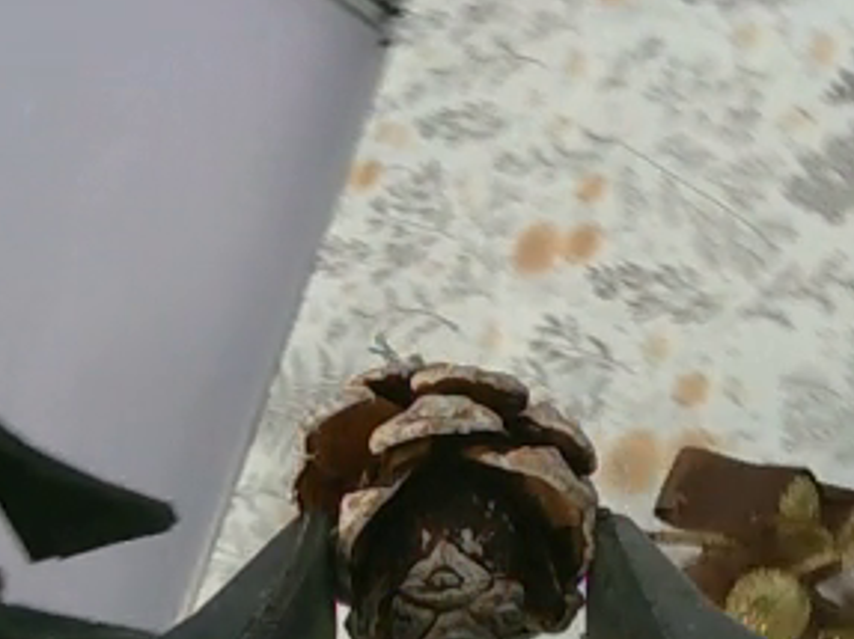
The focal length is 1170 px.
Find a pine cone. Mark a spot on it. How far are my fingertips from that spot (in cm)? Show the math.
Where the fingertips would meet: pixel (456, 539), depth ≈ 14.9 cm
Pine cone: pixel (453, 479), depth ≈ 14.2 cm
Ahead = object depth - fingertip depth = 14.2 - 14.9 = -0.7 cm
Right of the fingertips ≈ 0.0 cm
Down from the fingertips ≈ -0.8 cm
Straight-line distance = sqrt(ahead^2 + right^2 + down^2) = sqrt((-0.7)^2 + 0.0^2 + (-0.8)^2) = 1.1 cm
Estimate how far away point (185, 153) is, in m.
0.95
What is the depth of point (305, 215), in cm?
102.2
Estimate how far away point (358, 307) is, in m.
0.89
